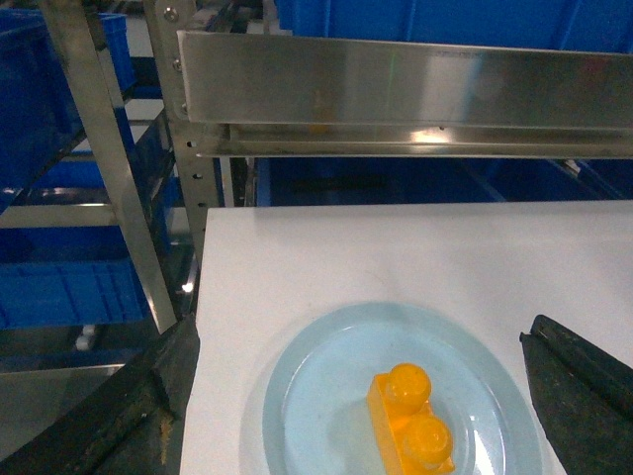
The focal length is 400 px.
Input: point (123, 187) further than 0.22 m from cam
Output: yes
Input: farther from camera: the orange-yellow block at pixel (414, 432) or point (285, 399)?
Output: point (285, 399)
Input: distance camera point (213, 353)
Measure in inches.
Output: 11.9 in
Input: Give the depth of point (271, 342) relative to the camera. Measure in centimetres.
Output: 31.2 cm
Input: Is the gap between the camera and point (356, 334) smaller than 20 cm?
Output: no
